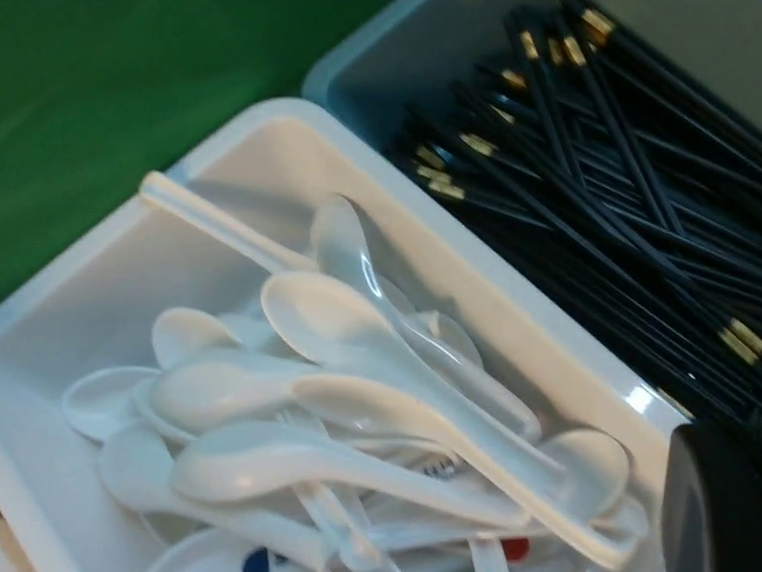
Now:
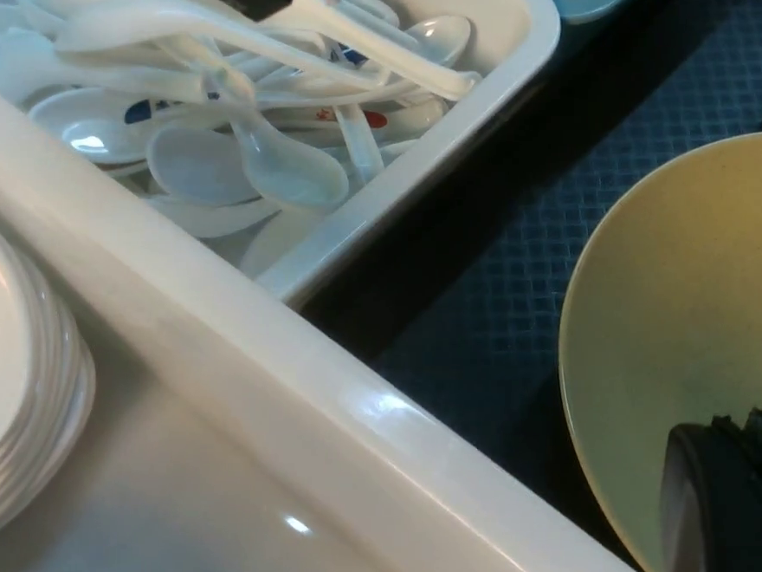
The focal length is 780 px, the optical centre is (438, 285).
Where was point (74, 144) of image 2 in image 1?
out of view
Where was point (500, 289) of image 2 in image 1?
out of view
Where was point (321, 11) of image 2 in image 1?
[455, 430]
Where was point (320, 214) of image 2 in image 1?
out of view
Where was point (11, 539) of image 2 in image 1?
out of view
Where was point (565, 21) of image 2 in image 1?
hidden
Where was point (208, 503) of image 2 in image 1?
out of view
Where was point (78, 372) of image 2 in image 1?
out of view
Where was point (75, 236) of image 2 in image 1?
out of view
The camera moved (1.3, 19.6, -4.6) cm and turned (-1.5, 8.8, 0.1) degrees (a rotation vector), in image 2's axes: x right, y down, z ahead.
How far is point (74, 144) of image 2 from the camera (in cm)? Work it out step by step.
In image 1: out of view, so can't triangulate
Estimated depth: about 36.6 cm
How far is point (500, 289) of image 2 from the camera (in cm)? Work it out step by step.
In image 1: out of view, so can't triangulate
Estimated depth: about 40.3 cm
